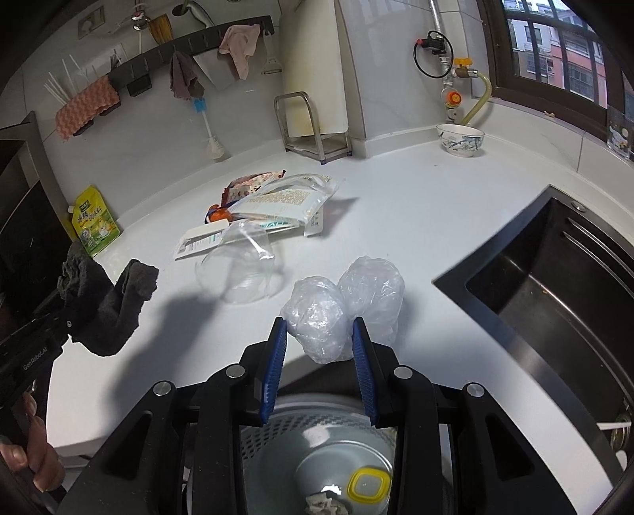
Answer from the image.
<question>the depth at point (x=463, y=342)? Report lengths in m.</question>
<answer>approximately 0.164 meters</answer>
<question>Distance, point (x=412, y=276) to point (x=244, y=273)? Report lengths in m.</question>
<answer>approximately 0.184 meters</answer>
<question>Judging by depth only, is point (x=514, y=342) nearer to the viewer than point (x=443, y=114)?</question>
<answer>yes</answer>
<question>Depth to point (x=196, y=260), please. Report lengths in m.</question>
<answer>approximately 0.320 meters</answer>
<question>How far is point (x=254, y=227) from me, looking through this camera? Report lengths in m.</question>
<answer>approximately 0.292 meters</answer>
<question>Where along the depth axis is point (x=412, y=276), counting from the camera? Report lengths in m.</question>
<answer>approximately 0.225 meters</answer>
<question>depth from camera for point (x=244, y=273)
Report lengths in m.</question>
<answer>approximately 0.274 meters</answer>
